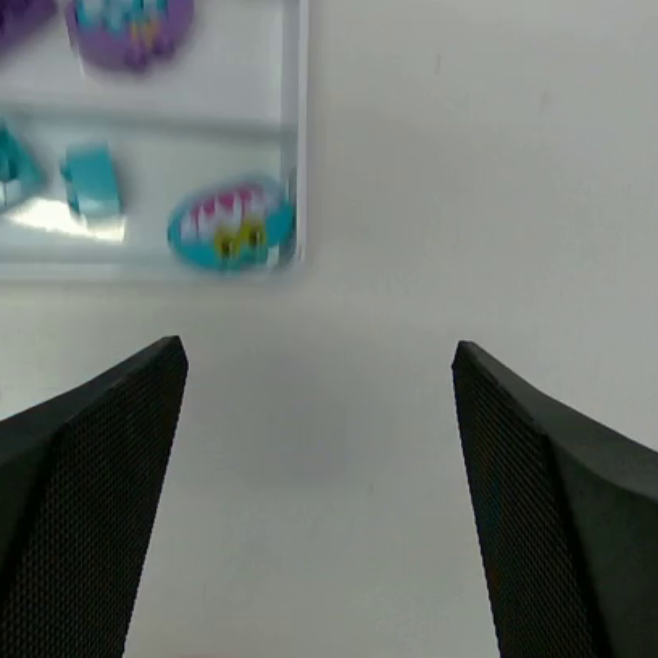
Q: Relative to the photo, should the purple studded brick at (0, 5) be pushed down or up so it arrives at the tray at (216, 116)?
A: down
Q: Compared to the purple studded brick at (0, 5), is the tray at (216, 116) more to the left or to the right in this photo?
A: right
Q: Would 90 millimetres of travel straight ahead put the fingertips short of the purple studded brick at (0, 5)? Write 1 for yes and 0 for no.
A: 1
